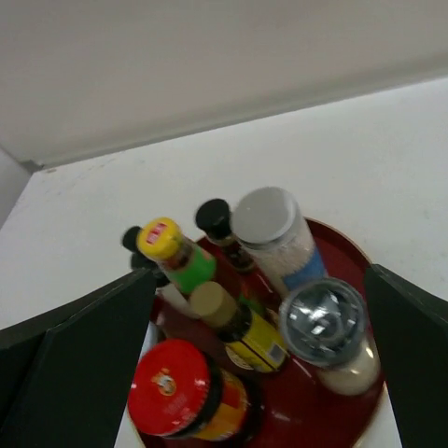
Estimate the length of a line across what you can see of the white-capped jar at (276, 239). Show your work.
Real size ≈ 5.5 cm
Edge pixels: (249, 253), (306, 224)
Size in the image = √((306 − 249)² + (253 − 224)²) = 64 px
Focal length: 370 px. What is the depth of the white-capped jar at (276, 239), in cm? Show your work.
Depth = focal length × real size ÷ size in the image = 370 × 5.5 ÷ 64 = 31.8 cm
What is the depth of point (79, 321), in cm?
9.2
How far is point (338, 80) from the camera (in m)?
0.601
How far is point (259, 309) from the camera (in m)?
0.391
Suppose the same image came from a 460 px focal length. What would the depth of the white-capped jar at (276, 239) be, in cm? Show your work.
Depth = focal length × real size ÷ size in the image = 460 × 5.5 ÷ 64 = 39.5 cm
